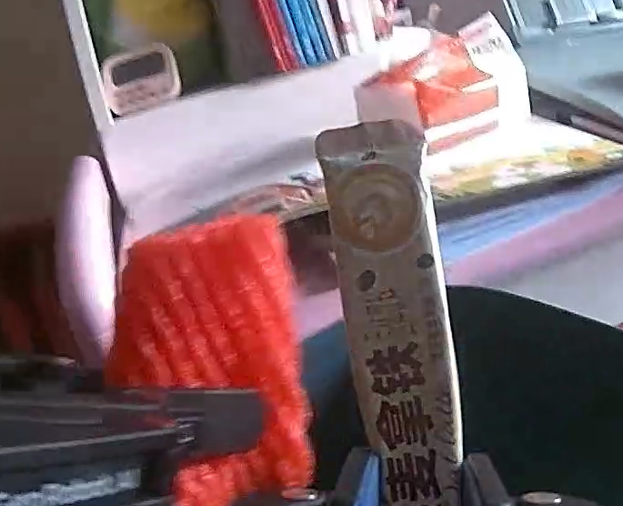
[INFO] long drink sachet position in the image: (x=406, y=346)
